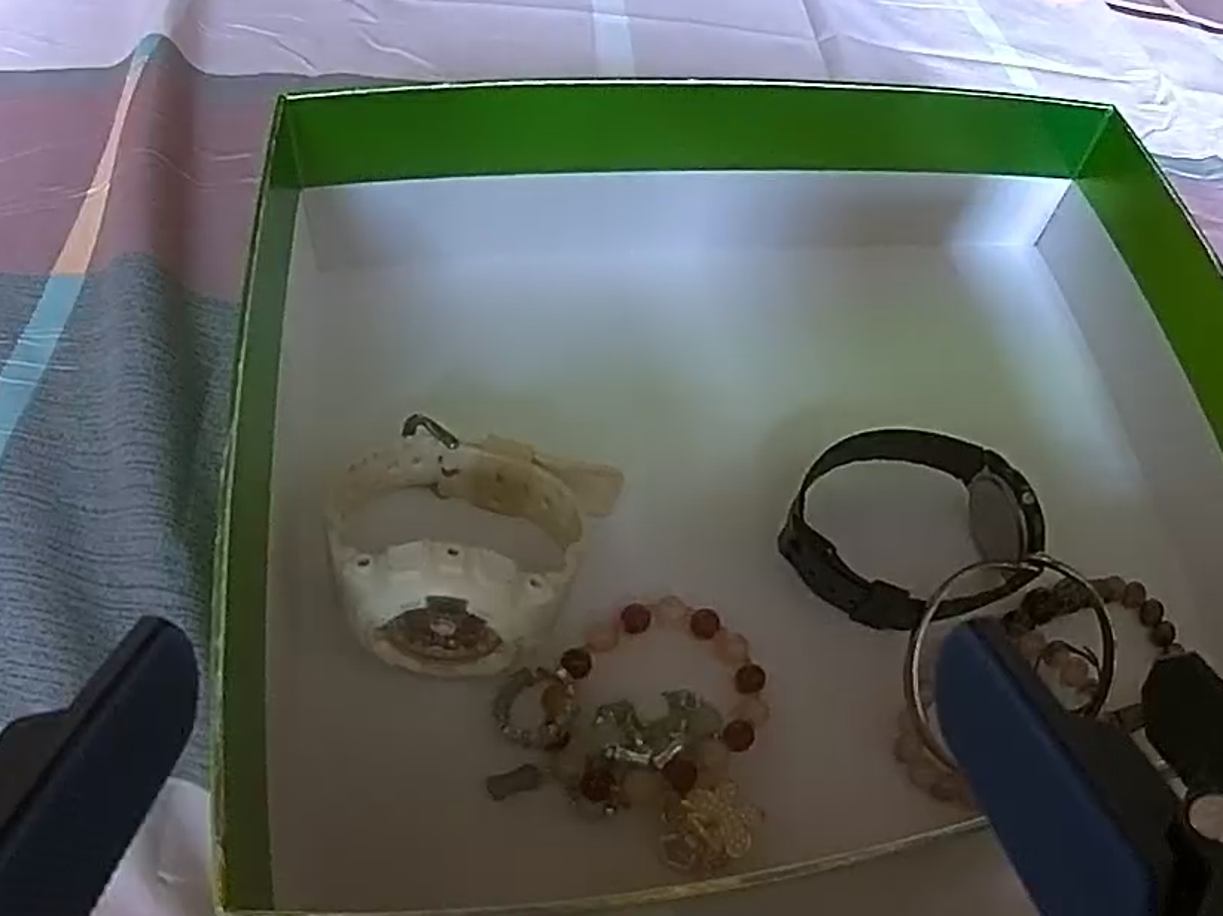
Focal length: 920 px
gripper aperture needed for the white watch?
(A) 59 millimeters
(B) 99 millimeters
(A)
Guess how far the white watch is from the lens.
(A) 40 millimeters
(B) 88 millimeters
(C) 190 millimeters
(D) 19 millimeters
(C)
